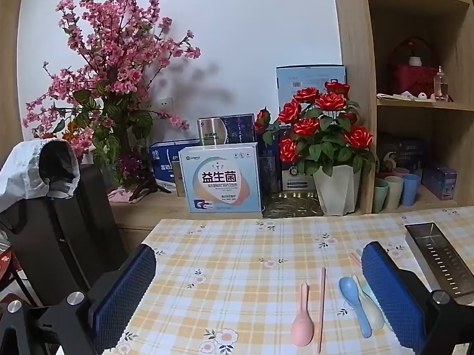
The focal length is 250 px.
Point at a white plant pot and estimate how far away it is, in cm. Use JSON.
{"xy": [337, 190], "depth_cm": 74.9}
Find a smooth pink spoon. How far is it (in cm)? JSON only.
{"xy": [303, 324], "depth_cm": 37.3}
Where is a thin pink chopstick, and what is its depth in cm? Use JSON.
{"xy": [323, 270], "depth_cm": 51.5}
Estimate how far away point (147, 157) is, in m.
1.092
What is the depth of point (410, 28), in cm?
80.3
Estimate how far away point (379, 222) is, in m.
0.685
